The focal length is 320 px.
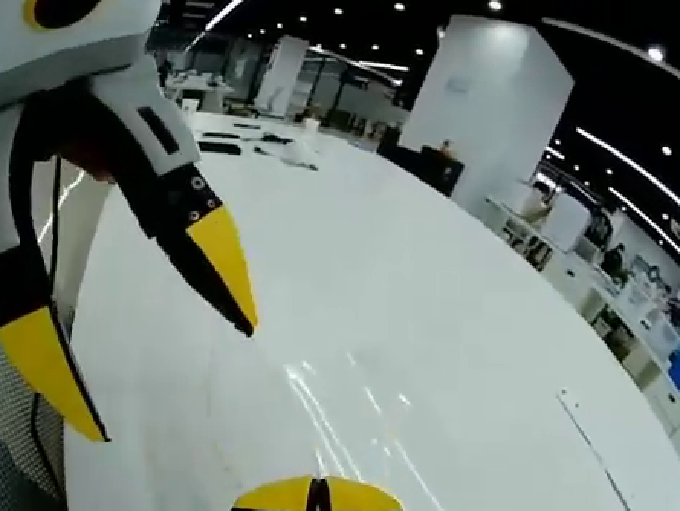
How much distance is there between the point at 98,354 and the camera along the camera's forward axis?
0.193 meters

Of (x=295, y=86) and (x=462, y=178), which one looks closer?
(x=462, y=178)

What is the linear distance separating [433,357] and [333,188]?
20.52 inches

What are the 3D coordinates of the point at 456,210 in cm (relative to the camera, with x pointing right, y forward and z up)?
(45.0, 120.0, 18.8)

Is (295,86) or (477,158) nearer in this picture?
(477,158)

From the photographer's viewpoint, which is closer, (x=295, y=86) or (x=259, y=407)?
(x=259, y=407)

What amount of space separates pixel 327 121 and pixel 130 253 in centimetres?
603.0

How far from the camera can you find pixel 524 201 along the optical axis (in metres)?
2.321

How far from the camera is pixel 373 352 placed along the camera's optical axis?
1.042 ft

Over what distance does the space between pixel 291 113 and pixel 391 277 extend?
19.657 feet

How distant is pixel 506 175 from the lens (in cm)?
276.4

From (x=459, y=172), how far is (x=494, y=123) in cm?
57.0

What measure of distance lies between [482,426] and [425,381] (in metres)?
0.080

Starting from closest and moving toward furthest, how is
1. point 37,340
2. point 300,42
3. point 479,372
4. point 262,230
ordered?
point 37,340, point 479,372, point 262,230, point 300,42

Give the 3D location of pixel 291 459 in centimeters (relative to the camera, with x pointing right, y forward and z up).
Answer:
(-3.2, 18.7, -13.9)

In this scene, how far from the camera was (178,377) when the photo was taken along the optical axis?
0.688ft

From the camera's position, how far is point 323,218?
580 mm

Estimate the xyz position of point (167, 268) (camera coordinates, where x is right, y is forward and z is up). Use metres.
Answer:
(-0.184, 0.312, -0.008)

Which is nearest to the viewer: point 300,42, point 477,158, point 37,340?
point 37,340

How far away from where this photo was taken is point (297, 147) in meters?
0.873

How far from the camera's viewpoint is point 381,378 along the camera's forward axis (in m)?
0.290

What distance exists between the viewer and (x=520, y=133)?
8.451 feet

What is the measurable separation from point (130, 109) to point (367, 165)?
1.184 meters
